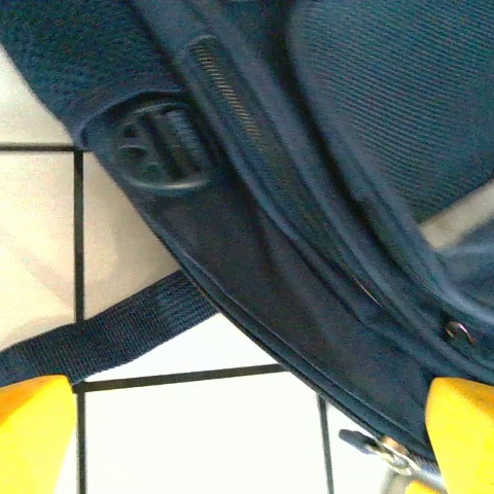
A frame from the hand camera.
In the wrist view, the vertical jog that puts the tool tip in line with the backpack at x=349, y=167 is 3.8 cm up.
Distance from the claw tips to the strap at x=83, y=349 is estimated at 9.1 cm.
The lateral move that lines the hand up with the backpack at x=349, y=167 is 3.2 cm to the right.
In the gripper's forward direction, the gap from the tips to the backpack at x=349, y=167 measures 5.9 cm.
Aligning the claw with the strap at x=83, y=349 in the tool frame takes 6.4 cm to the left and 3.3 cm down.
